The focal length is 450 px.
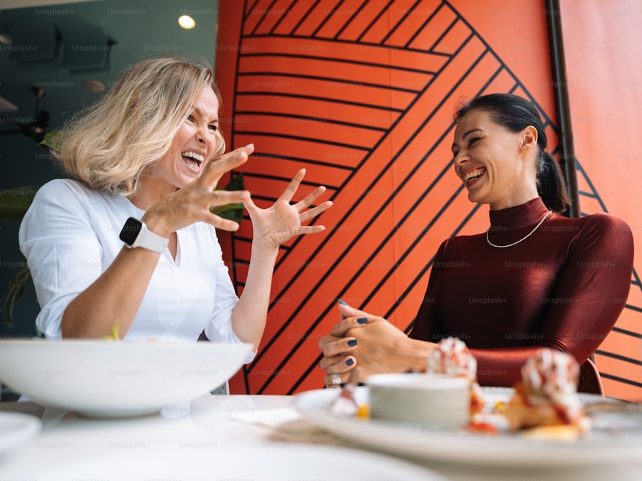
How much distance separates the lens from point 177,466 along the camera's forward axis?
362mm

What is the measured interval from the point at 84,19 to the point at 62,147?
3.15m

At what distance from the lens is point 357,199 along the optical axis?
106 inches

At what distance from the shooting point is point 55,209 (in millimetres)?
1265

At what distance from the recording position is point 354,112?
277cm

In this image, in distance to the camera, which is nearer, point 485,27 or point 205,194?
point 205,194

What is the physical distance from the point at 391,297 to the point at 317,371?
1.93 ft

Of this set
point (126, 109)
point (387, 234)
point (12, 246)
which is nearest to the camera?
point (126, 109)

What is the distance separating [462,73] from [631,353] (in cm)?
180

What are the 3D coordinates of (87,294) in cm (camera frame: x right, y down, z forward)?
(-55, 13, 104)

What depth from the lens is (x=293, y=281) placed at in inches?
104

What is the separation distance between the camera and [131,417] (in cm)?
58

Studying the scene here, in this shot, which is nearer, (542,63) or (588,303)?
(588,303)

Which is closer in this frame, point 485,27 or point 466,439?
point 466,439

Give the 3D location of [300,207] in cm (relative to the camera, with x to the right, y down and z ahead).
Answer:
(-7, -11, 153)

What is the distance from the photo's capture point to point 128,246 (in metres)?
1.03

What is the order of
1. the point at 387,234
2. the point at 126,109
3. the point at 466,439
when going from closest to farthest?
1. the point at 466,439
2. the point at 126,109
3. the point at 387,234

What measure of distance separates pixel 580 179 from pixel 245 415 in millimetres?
2585

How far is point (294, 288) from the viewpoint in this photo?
264 centimetres

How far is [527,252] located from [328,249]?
129cm

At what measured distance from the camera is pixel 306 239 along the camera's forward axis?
2.68m

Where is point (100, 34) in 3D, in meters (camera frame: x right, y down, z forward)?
(-2.02, -1.88, 4.08)

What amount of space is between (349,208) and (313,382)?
3.35 ft
